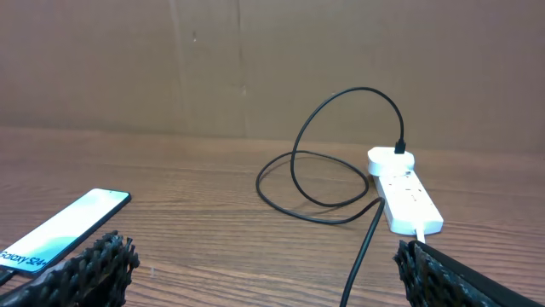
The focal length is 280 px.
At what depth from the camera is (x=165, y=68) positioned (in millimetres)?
617

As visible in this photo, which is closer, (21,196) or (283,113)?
(21,196)

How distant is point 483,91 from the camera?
1.737 ft

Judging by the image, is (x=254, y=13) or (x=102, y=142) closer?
(x=254, y=13)

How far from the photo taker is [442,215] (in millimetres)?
385

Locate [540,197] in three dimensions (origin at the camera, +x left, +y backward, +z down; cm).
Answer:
(-41.3, -41.8, 7.0)

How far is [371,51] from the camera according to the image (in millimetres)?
531

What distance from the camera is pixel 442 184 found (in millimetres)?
457

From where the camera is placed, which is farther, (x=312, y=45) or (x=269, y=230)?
(x=312, y=45)

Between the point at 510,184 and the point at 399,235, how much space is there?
0.257 m

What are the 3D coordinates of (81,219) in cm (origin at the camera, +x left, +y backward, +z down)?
(26.2, -38.3, 9.4)

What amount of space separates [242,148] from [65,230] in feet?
1.111

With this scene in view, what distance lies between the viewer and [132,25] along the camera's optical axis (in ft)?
1.943

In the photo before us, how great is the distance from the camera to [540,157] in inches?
21.16

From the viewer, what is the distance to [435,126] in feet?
1.876

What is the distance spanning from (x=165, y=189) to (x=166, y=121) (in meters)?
0.267

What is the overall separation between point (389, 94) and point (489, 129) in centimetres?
21.6
